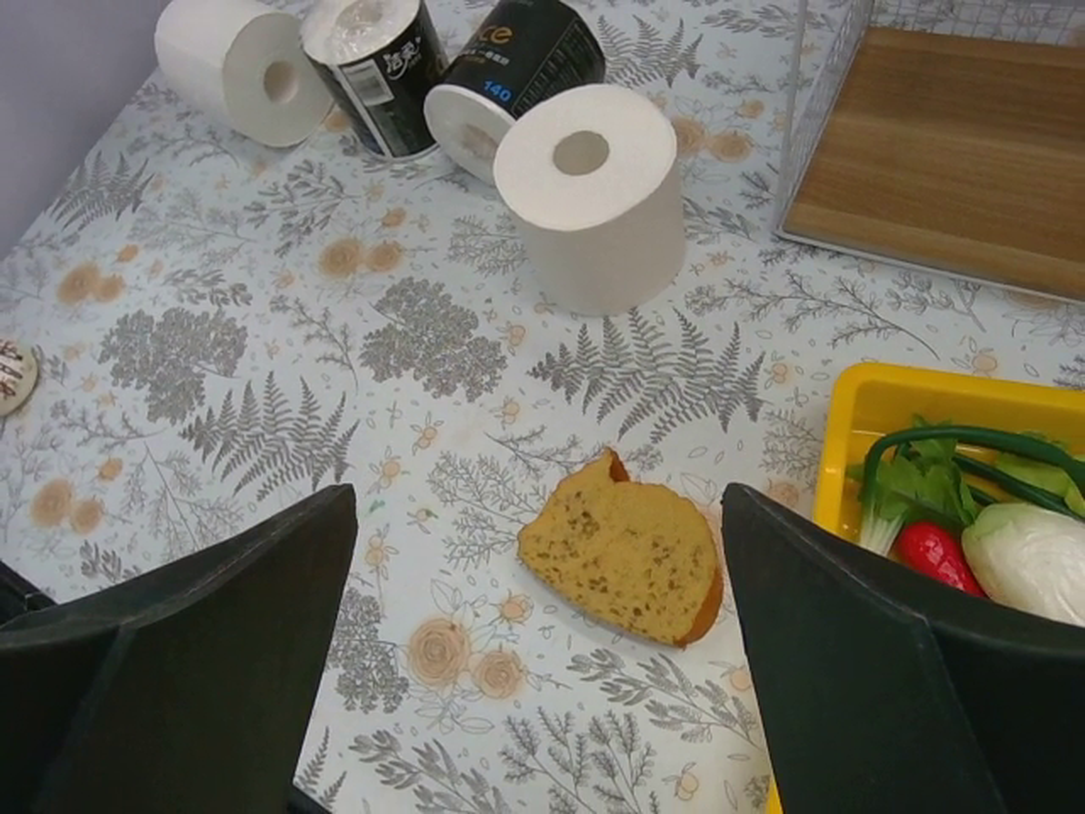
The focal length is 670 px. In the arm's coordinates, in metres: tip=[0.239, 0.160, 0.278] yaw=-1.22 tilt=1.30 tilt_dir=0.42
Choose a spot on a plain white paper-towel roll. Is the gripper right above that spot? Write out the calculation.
Plain white paper-towel roll: at (585, 168)
Going straight down, the gripper lands at: (652, 626)
Offset right in the picture ≈ -0.018 m
Offset up in the picture ≈ 0.266 m
Picture right, in the arm's axes = (cos(yaw), sin(yaw)) = (cos(-1.22), sin(-1.22)) = (0.344, -0.939)
Picture up, in the arm's axes = (-sin(yaw), cos(yaw)) = (0.939, 0.344)
Move = offset right * picture right + offset up * picture up = -0.018 * (0.344, -0.939) + 0.266 * (0.939, 0.344) = (0.244, 0.108) m
Goal = tip + move = (0.239, 0.160) + (0.244, 0.108) = (0.483, 0.268) m
Distance to move = sqrt(0.244^2 + 0.108^2) = 0.267 m
Lined up (within 0.02 m)? 0.267 >= 0.02, so no
